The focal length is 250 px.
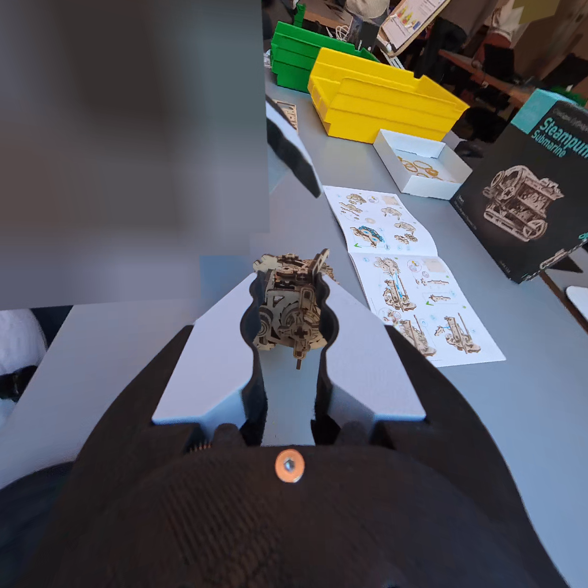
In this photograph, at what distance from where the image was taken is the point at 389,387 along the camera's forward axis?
0.230 feet

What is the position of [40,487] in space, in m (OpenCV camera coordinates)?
(-0.129, 0.098, 0.125)

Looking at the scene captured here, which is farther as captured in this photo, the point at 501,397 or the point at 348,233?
the point at 348,233

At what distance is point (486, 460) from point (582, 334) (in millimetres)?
425

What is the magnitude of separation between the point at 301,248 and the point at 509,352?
0.262 metres

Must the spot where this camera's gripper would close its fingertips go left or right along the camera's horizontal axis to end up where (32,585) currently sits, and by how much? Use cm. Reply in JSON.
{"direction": "left", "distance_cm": 4.0}

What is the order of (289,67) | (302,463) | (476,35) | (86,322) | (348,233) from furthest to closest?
1. (476,35)
2. (289,67)
3. (348,233)
4. (86,322)
5. (302,463)

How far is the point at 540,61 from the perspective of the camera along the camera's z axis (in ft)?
16.225

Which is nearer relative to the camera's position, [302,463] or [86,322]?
[302,463]

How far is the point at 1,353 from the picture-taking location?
8.12 inches

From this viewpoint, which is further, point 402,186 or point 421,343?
point 402,186

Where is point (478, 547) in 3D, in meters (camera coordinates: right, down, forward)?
(0.030, 0.041, 0.040)

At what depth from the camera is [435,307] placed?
0.956 feet

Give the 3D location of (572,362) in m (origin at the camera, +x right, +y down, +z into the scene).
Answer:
(0.325, 0.079, 0.287)

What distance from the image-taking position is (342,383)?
7.1cm

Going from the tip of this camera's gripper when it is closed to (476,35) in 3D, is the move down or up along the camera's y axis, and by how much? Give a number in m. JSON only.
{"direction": "up", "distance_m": 3.043}

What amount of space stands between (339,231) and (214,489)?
32.7 cm

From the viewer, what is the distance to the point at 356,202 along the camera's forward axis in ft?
1.275

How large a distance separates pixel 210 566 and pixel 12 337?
11.79 inches

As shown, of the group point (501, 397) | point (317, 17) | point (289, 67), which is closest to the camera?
point (501, 397)

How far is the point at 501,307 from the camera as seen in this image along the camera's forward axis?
31.7 cm

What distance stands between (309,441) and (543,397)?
0.249 meters

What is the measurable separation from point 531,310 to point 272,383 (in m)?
0.360

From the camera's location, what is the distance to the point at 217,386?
71 mm

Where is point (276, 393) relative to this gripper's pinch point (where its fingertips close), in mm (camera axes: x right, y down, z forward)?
(-13, 92, 43)

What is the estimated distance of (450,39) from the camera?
270.3cm

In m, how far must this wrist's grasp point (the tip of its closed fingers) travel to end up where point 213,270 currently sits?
0.130
